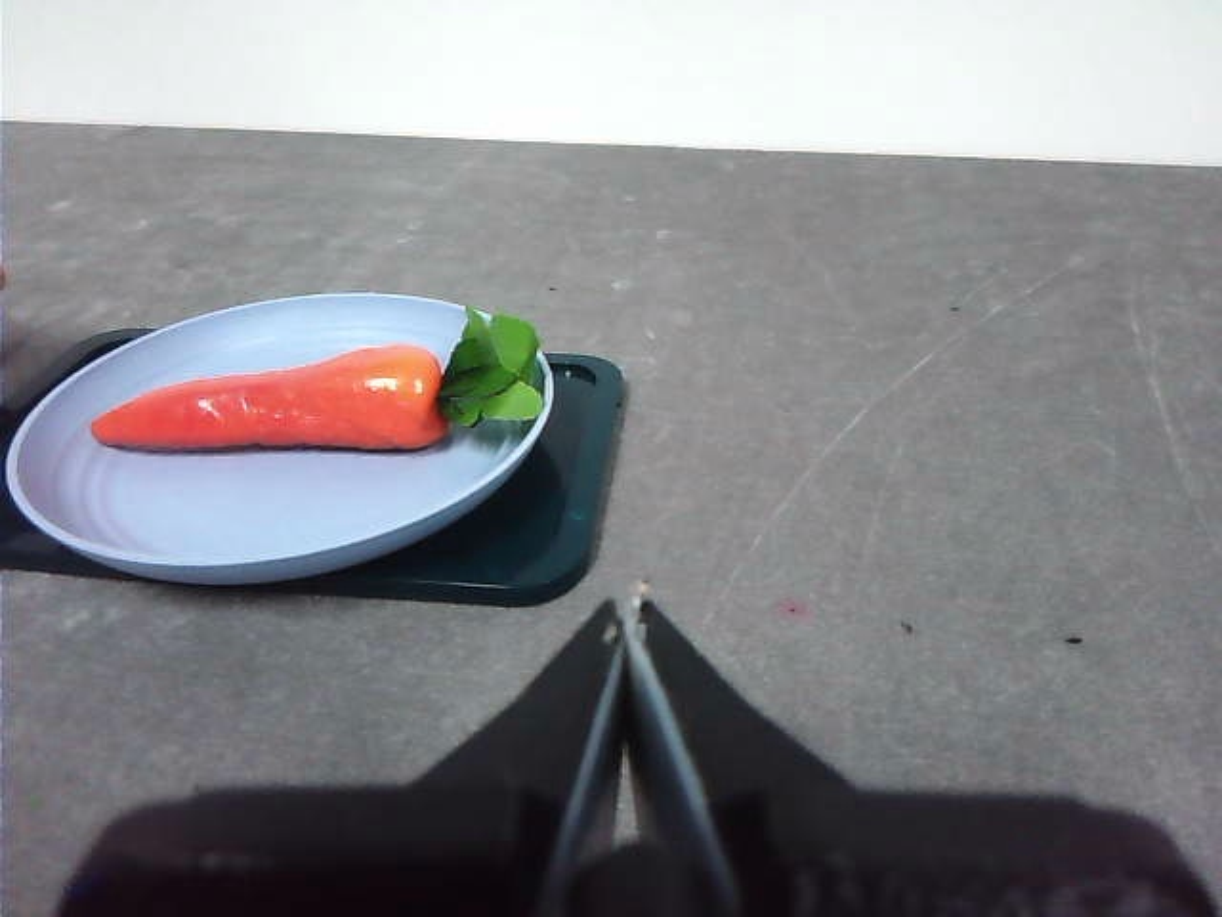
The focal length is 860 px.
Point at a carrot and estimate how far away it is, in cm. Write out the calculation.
Location: (277, 402)
Edge pixels: (162, 450), (536, 356)
Span in pixels = sqrt((536 - 162)^2 + (450 - 356)^2) = 386 px
Real span: about 15.3 cm
Distance from the camera = focal length * real span / span in pixels = 860 * 15.3 / 386 = 34.1 cm
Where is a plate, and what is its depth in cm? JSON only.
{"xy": [251, 518], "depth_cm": 31.9}
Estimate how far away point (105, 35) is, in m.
0.729
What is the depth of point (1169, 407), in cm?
39.6
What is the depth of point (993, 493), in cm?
34.5
